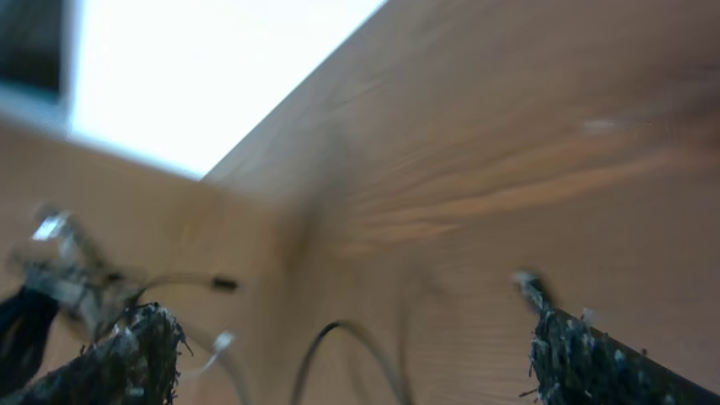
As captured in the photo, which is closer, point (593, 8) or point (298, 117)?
point (593, 8)

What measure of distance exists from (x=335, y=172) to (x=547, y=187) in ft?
0.95

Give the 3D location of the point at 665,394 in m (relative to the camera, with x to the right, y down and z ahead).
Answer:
(0.048, 0.030, 0.064)

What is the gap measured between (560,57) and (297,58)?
0.47m

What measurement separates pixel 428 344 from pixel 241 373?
365mm

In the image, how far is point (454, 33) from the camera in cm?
39.7

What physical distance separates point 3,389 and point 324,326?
0.29m

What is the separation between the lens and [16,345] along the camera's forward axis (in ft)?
1.12

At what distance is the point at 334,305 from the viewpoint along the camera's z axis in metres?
0.43

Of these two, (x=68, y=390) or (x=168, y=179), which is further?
(x=168, y=179)

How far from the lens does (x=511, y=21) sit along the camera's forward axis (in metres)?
0.34

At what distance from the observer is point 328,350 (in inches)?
16.31

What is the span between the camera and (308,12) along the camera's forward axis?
0.57m

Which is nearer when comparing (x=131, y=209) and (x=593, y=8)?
(x=593, y=8)

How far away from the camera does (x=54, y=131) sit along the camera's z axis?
97.7cm

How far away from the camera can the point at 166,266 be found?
41.91 inches

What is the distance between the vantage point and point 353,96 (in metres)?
0.53

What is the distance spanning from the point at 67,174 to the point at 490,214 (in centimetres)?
107.8

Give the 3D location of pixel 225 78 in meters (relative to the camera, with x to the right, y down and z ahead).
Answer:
(-0.248, -0.229, 0.725)

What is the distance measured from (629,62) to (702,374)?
0.578 ft

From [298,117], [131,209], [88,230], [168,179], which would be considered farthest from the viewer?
[168,179]

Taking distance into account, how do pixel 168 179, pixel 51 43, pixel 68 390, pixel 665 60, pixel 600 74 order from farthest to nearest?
pixel 168 179
pixel 51 43
pixel 600 74
pixel 665 60
pixel 68 390

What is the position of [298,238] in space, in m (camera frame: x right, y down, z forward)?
(-0.084, 0.049, 0.544)
